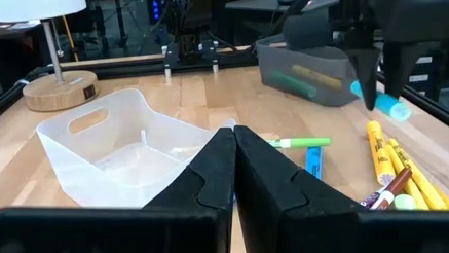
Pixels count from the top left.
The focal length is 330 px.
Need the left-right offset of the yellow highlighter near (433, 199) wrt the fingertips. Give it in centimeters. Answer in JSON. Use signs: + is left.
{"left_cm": -21}
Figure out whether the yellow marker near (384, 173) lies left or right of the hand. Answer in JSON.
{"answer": "right"}
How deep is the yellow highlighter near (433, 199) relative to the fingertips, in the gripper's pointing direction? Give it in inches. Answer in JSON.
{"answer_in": 7}
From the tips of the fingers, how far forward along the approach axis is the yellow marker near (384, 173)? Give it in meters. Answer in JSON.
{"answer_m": 0.21}
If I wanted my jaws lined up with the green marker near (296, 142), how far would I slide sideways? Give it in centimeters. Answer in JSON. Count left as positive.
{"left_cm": -10}
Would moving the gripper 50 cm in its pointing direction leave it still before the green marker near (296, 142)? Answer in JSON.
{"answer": false}
